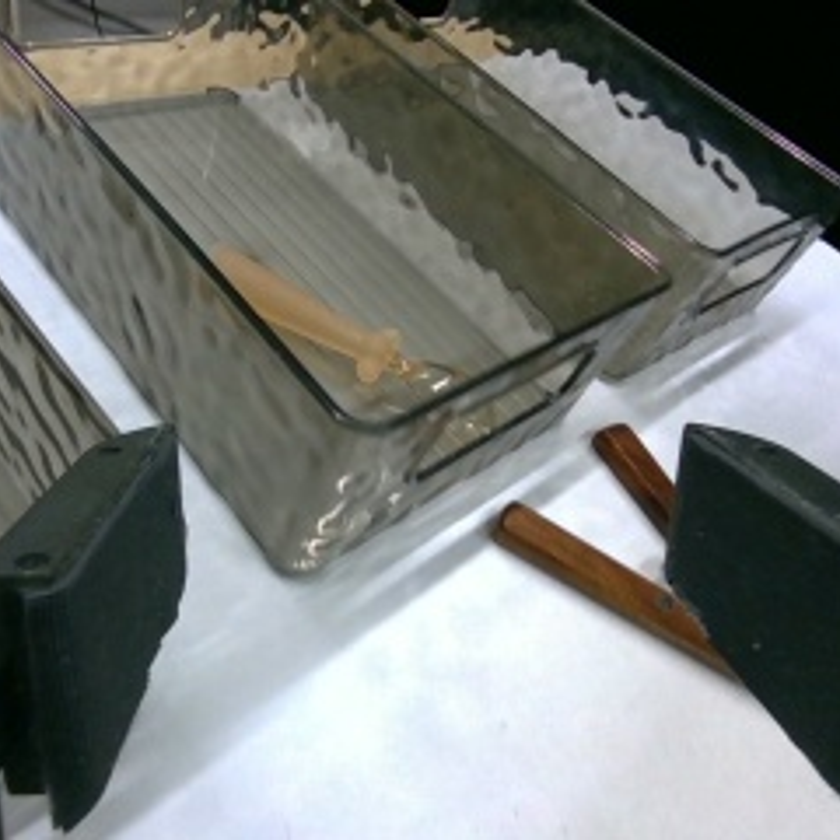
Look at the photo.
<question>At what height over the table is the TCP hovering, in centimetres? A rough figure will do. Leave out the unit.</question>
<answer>12</answer>
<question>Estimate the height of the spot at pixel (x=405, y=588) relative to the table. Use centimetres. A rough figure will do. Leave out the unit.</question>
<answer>0</answer>
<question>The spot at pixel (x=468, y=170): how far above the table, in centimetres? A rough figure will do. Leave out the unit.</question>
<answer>6</answer>
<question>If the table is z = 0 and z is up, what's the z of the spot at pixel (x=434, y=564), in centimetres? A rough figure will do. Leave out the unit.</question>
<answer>0</answer>
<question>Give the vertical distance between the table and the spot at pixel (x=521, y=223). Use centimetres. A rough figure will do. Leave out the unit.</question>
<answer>6</answer>
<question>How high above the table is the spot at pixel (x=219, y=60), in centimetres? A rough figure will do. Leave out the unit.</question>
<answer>2</answer>
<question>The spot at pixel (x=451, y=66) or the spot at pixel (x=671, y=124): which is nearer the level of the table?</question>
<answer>spot at pixel (x=671, y=124)</answer>
